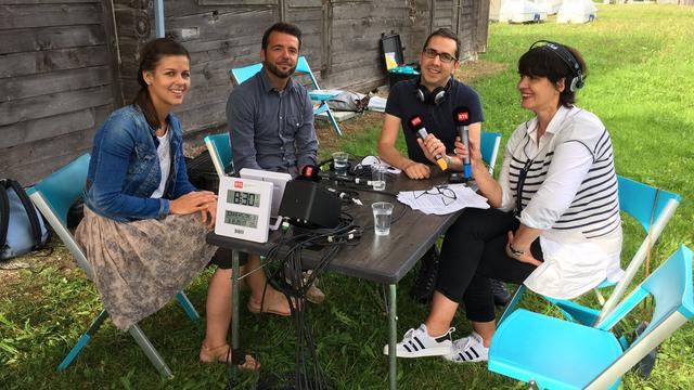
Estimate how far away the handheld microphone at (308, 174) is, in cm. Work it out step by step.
Edge pixels: (296, 177), (320, 177)
True size parallel to the image plane ≈ 10.4 cm
Size in the image = 320 - 296 = 24 px
Focal length ≈ 560 px
Depth = focal length × true size / size in the image = 560 × 10.4 / 24 = 242.7 cm
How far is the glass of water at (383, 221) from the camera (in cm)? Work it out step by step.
Edge pixels: (381, 201), (386, 235)
True size parallel to the image plane ≈ 13.7 cm
Size in the image = √((386 - 381)² + (235 - 201)²) = 34 px
Depth = focal length × true size / size in the image = 560 × 13.7 / 34 = 225.6 cm
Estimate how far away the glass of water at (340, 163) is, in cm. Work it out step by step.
Edge pixels: (340, 151), (340, 175)
True size parallel to the image plane ≈ 12.8 cm
Size in the image = 175 - 151 = 24 px
Depth = focal length × true size / size in the image = 560 × 12.8 / 24 = 298.7 cm
